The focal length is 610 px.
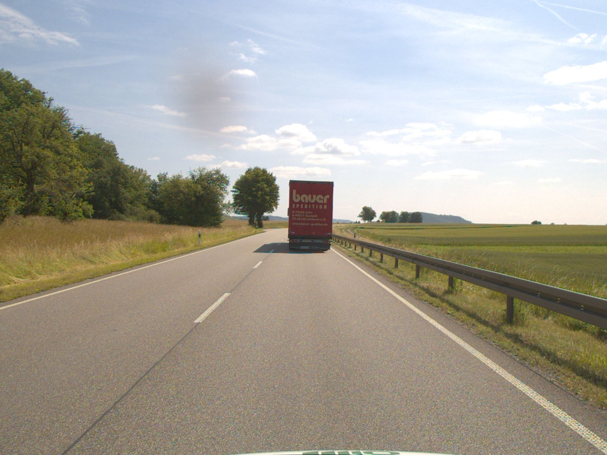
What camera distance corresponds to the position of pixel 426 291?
14211 mm

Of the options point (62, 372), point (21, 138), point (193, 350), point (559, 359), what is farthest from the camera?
point (21, 138)

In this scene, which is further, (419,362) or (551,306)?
(551,306)

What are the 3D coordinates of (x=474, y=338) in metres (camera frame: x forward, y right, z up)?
(8.49, 2.39, -1.47)

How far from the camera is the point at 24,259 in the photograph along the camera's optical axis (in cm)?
2102

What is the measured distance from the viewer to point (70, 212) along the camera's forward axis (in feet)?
163

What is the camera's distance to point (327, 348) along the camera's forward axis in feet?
25.0

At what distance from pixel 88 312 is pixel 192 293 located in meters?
3.18

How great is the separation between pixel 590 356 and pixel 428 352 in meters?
1.81

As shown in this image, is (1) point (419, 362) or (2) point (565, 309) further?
(2) point (565, 309)

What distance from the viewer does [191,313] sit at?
34.3 feet

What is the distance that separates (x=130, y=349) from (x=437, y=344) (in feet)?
12.9

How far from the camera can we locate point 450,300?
12.4m

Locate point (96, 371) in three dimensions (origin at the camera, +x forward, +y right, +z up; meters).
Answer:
(6.43, -2.15, -1.42)

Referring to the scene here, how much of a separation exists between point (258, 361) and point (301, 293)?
22.9 feet

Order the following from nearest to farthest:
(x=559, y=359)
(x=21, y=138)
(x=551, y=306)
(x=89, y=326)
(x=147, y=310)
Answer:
(x=559, y=359)
(x=551, y=306)
(x=89, y=326)
(x=147, y=310)
(x=21, y=138)

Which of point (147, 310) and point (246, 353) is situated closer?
point (246, 353)

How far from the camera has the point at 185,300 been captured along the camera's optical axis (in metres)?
12.2

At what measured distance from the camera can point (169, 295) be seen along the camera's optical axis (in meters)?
13.1

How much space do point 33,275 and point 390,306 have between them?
11.5 meters

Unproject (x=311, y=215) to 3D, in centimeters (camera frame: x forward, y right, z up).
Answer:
(3457, 47, 63)

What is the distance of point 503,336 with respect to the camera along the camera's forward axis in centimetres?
844

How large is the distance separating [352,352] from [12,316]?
605cm
